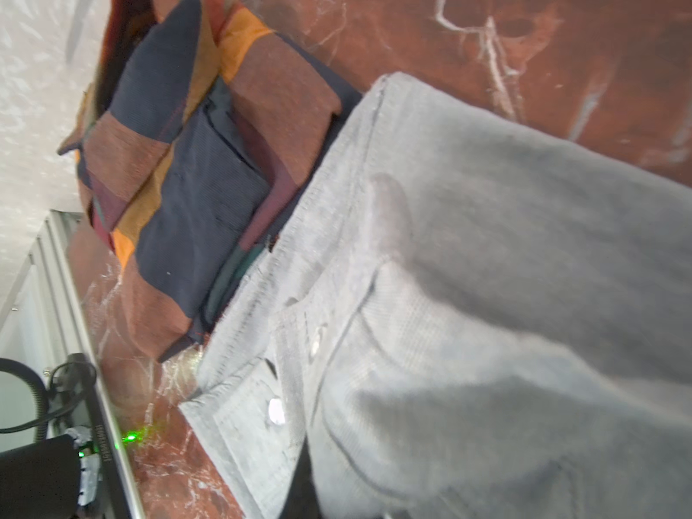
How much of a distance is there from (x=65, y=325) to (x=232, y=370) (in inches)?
11.11

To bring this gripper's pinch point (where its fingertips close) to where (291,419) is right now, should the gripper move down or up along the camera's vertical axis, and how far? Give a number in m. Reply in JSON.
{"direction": "down", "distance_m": 0.020}

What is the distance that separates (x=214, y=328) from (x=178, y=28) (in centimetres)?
17.8

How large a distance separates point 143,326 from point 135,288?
0.083 ft

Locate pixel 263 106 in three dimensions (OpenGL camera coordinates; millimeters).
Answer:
(-53, 89, -180)

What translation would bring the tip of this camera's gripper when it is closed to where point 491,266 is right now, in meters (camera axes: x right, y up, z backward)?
(0.072, 0.048, -0.042)

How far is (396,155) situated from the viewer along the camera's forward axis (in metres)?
0.151

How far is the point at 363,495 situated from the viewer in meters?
0.063

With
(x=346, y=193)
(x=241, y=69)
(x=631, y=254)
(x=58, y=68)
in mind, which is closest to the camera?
(x=631, y=254)

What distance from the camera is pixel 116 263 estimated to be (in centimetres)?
28.3

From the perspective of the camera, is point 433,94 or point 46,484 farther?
point 46,484

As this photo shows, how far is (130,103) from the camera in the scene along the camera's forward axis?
17.5 centimetres

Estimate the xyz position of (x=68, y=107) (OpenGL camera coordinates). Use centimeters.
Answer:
(-33.6, 17.2, -33.1)

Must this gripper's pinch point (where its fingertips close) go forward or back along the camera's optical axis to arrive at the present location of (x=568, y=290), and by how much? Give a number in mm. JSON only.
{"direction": "forward", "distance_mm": 30}

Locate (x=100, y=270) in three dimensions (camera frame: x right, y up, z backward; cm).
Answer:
(-26.4, -1.2, -29.7)

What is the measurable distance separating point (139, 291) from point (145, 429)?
0.120 metres

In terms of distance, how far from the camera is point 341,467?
70 millimetres

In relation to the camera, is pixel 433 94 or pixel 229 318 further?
pixel 229 318

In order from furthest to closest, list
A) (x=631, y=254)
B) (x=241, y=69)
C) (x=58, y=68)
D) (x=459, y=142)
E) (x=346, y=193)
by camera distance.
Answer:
(x=58, y=68)
(x=241, y=69)
(x=346, y=193)
(x=459, y=142)
(x=631, y=254)

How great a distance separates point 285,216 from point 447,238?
0.098 metres

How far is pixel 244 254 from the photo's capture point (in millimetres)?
182

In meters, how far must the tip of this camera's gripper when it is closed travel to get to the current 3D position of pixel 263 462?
0.081

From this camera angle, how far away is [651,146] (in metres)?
0.120

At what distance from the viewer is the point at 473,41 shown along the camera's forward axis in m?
0.155

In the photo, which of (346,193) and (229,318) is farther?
(229,318)

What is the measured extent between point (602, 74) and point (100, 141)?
0.285 metres

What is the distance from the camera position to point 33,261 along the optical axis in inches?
15.18
